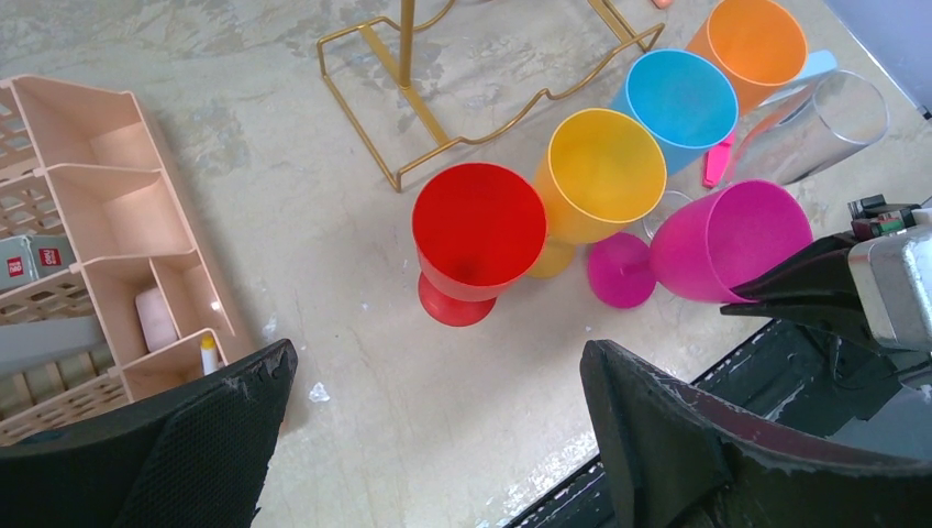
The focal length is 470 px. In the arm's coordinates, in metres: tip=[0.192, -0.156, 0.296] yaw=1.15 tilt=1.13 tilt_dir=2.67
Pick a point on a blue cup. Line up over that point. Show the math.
Blue cup: at (677, 96)
Going straight down, the gripper lands at: (424, 390)
Error right in the picture ≈ 0.190 m
Error up in the picture ≈ 0.223 m
Picture right, in the arm's axes = (cos(yaw), sin(yaw)) = (cos(1.15), sin(1.15)) = (0.408, 0.913)
Picture up, in the arm's axes = (-sin(yaw), cos(yaw)) = (-0.913, 0.408)
Move = error right × picture right + error up × picture up = 0.190 × (0.408, 0.913) + 0.223 × (-0.913, 0.408) = (-0.126, 0.264) m
Goal = tip + move = (0.192, -0.156) + (-0.126, 0.264) = (0.066, 0.108) m
Distance to move = √((-0.126)² + 0.264²) = 0.293 m
Lined up already (within 0.02 m)? 0.293 ≥ 0.02, so no
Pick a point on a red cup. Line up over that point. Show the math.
Red cup: at (477, 219)
Going straight down, the gripper lands at: (424, 390)
Error right in the picture ≈ 0.033 m
Error up in the picture ≈ 0.118 m
Picture right, in the arm's axes = (cos(yaw), sin(yaw)) = (cos(1.15), sin(1.15)) = (0.408, 0.913)
Picture up, in the arm's axes = (-sin(yaw), cos(yaw)) = (-0.913, 0.408)
Move = error right × picture right + error up × picture up = 0.033 × (0.408, 0.913) + 0.118 × (-0.913, 0.408) = (-0.094, 0.078) m
Goal = tip + move = (0.192, -0.156) + (-0.094, 0.078) = (0.098, -0.078) m
Distance to move = √((-0.094)² + 0.078²) = 0.122 m
Lined up already (within 0.02 m)? 0.122 ≥ 0.02, so no
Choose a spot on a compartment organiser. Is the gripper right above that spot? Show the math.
Compartment organiser: at (118, 206)
Going straight down, the gripper lands at: (424, 390)
Error right in the picture ≈ -0.268 m
Error up in the picture ≈ 0.148 m
Picture right, in the arm's axes = (cos(yaw), sin(yaw)) = (cos(1.15), sin(1.15)) = (0.408, 0.913)
Picture up, in the arm's axes = (-sin(yaw), cos(yaw)) = (-0.913, 0.408)
Move = error right × picture right + error up × picture up = -0.268 × (0.408, 0.913) + 0.148 × (-0.913, 0.408) = (-0.244, -0.184) m
Goal = tip + move = (0.192, -0.156) + (-0.244, -0.184) = (-0.052, -0.340) m
Distance to move = √((-0.244)² + (-0.184)²) = 0.306 m
Lined up (within 0.02 m)? 0.306 ≥ 0.02, so no
